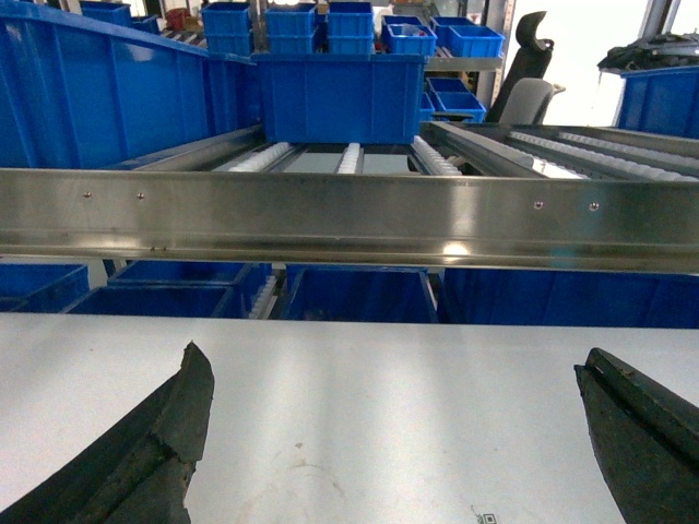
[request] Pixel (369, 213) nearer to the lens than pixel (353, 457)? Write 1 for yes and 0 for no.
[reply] 0
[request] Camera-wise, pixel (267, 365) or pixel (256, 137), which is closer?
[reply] pixel (267, 365)
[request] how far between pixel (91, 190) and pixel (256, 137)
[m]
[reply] 0.513
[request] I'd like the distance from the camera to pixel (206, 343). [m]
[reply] 0.504
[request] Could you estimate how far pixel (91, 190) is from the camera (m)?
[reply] 0.455
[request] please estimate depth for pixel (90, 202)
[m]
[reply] 0.461
